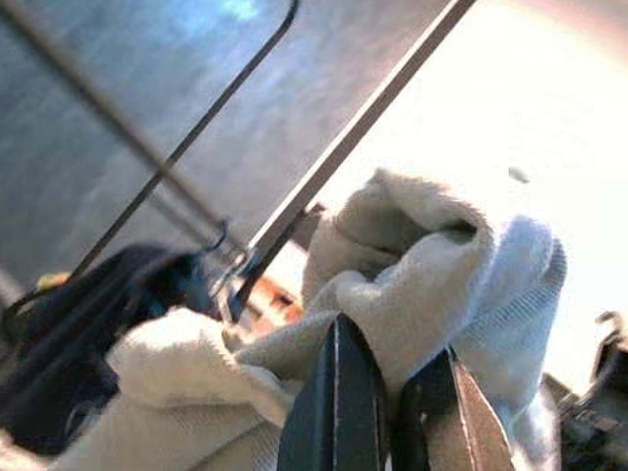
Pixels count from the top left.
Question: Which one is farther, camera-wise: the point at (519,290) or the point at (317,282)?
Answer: the point at (317,282)

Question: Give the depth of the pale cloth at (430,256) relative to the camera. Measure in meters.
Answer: 0.087 meters

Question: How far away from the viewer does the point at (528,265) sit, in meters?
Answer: 0.101 meters

